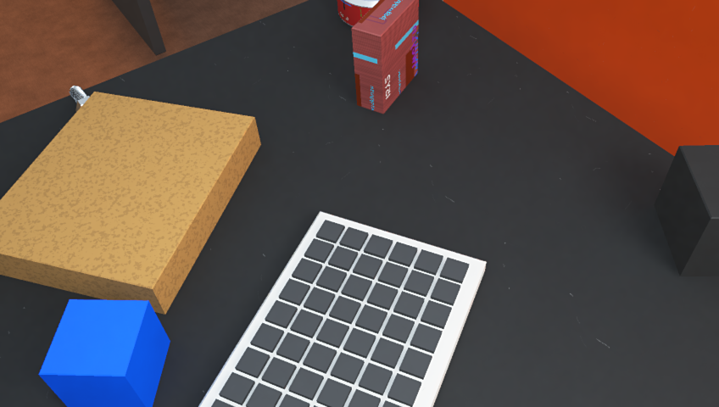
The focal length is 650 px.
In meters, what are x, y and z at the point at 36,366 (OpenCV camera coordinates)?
(-0.215, 0.109, 0.435)

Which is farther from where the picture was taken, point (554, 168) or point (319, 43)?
point (319, 43)

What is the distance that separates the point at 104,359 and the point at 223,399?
7.3 cm

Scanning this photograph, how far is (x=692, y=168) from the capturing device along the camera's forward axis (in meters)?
0.436

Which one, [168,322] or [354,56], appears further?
[354,56]

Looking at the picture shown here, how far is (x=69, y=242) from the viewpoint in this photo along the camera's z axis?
0.463 m

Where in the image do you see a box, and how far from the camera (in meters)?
(125, 198), 0.488 meters

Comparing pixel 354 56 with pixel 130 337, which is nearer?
pixel 130 337

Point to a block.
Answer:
(106,354)

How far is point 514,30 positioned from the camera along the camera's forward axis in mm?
766

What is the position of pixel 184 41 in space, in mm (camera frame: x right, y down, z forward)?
(-572, -531, 2136)

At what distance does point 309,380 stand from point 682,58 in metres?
0.443

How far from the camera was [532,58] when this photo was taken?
2.499 ft

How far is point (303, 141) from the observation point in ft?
1.865

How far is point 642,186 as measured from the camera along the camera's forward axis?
0.513 meters

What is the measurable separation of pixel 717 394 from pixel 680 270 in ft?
0.294

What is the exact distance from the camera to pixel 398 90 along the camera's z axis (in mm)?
595

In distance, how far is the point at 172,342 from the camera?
0.442 m

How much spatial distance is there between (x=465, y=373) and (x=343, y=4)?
40.6cm
